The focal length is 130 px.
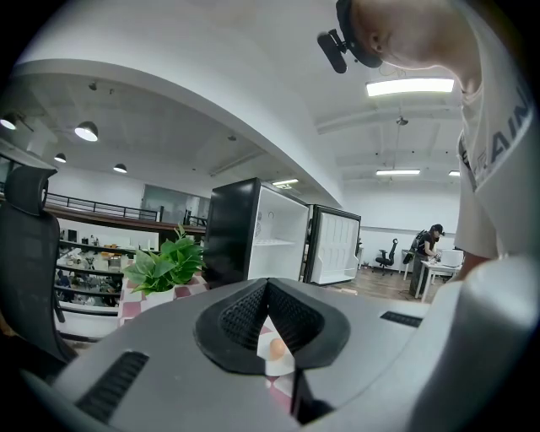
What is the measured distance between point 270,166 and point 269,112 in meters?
2.744

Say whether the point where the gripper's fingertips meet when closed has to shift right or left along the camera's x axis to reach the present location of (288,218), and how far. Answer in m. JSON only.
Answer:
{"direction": "right", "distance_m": 0.118}

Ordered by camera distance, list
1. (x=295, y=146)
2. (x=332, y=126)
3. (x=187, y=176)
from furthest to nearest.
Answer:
(x=187, y=176), (x=332, y=126), (x=295, y=146)

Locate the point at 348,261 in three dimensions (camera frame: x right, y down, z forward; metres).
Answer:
(0.536, 0.294, 0.735)

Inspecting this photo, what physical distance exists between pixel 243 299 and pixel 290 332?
4.2 centimetres

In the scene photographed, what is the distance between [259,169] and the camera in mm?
4450

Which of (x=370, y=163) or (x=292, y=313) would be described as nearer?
(x=292, y=313)

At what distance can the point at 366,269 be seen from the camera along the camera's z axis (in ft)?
11.315

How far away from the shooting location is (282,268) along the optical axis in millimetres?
717

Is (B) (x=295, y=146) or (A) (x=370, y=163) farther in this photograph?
(A) (x=370, y=163)

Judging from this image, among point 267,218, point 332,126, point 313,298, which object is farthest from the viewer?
point 332,126

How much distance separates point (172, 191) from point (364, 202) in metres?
7.119

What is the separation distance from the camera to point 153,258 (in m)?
0.286

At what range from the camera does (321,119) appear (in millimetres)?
2325

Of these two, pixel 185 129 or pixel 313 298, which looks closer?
pixel 313 298

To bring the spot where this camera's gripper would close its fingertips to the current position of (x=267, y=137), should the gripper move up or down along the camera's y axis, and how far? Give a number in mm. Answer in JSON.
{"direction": "up", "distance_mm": 1065}

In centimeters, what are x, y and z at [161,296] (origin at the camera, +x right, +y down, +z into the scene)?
(-31.4, 23.7, 28.0)

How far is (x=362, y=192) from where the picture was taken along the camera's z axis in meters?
3.958

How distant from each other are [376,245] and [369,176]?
2.368 meters

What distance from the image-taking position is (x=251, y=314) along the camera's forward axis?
3.12 inches

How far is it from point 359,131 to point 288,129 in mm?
1981

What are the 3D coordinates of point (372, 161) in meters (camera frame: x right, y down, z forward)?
(3.223, -1.705, 3.052)

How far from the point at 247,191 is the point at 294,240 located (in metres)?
0.418

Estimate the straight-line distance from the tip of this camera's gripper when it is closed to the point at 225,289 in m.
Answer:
0.046

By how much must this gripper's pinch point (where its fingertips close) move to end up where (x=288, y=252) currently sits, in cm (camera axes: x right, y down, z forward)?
(11.5, 14.9, 59.9)

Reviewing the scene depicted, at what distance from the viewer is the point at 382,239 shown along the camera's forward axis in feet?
11.090

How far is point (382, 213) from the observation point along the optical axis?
3.454 meters
